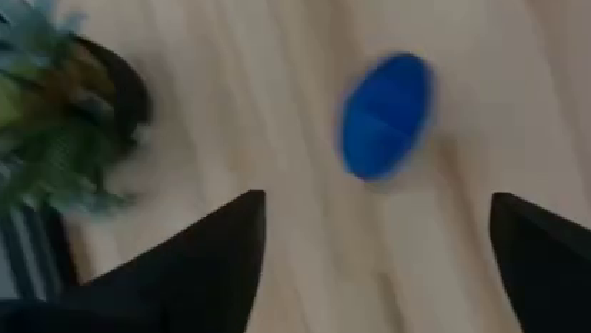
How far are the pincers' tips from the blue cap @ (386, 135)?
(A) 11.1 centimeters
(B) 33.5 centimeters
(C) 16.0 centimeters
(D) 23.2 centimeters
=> (A)
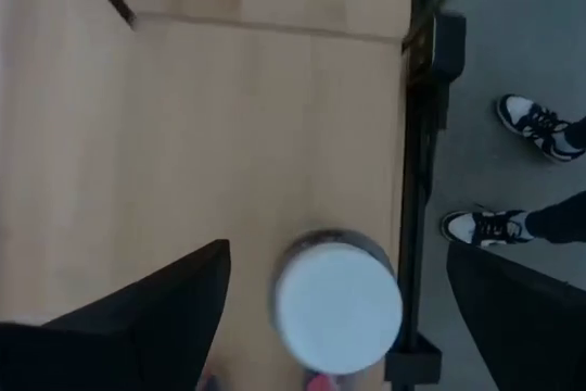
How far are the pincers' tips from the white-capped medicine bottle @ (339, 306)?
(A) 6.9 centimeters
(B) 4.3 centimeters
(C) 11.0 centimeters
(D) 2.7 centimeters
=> (B)
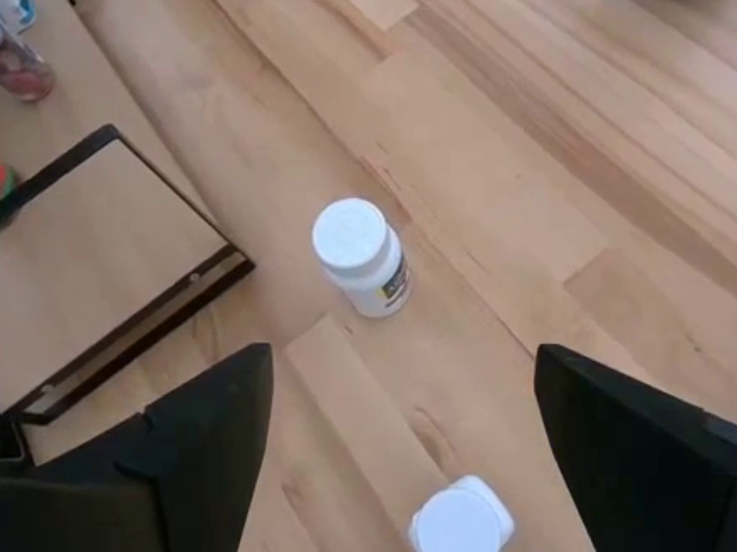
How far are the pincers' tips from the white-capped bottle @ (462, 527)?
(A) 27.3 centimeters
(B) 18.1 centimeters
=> (B)
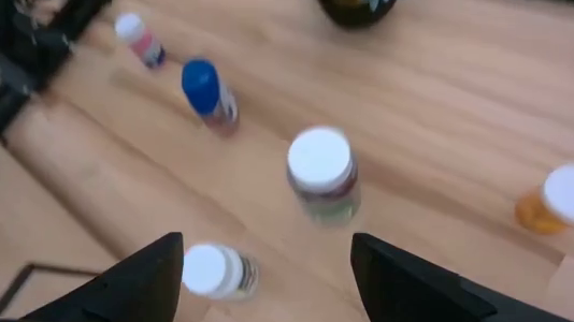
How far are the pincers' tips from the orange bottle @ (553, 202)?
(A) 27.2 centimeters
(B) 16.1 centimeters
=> (A)
